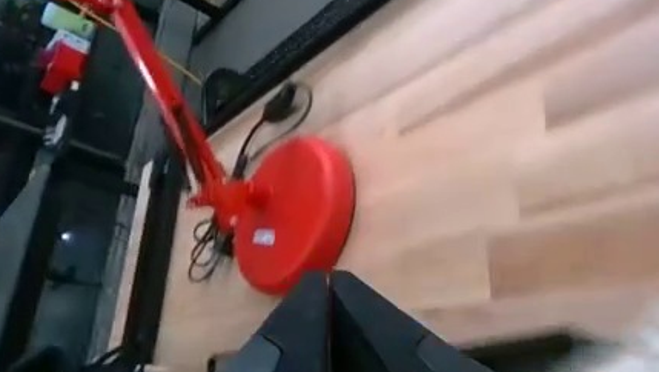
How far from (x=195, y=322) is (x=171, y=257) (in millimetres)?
140

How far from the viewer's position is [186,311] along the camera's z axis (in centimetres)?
57.7

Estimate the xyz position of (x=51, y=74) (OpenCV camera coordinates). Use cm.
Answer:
(-129.1, -51.9, 221.8)

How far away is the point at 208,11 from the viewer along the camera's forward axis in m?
3.371

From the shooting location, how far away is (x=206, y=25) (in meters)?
3.574

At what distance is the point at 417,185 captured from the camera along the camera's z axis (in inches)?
14.32

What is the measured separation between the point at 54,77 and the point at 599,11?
2443 mm

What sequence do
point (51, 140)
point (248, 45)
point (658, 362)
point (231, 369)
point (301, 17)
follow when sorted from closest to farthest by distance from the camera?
1. point (231, 369)
2. point (658, 362)
3. point (51, 140)
4. point (301, 17)
5. point (248, 45)

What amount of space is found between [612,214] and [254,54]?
2.677 metres

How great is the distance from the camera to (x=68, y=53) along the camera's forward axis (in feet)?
7.387

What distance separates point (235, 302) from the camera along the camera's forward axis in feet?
1.637

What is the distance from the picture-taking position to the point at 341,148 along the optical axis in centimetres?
44.6

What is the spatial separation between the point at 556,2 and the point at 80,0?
36.0 centimetres

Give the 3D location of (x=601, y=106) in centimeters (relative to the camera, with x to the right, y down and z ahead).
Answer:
(14.4, -4.2, 28.1)

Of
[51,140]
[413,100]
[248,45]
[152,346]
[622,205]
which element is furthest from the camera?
[248,45]

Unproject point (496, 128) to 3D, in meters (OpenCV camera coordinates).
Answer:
(0.105, -0.036, 0.328)

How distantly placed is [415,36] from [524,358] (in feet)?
0.863

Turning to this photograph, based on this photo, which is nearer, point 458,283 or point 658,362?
point 658,362

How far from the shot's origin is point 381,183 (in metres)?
0.392

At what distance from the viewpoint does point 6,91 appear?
2983 mm

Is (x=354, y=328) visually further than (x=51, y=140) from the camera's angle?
No

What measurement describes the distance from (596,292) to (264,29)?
8.924ft

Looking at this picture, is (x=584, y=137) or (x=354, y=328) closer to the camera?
(x=354, y=328)
